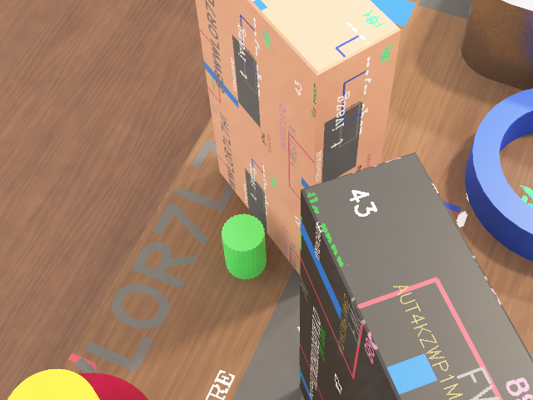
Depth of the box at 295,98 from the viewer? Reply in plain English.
Close to 31.4 cm.
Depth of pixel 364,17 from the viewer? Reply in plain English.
Its depth is about 29.8 cm.
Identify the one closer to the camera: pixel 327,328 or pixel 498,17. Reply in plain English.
The nearer one is pixel 327,328.
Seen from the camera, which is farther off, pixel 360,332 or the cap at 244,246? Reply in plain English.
The cap at 244,246 is further away.
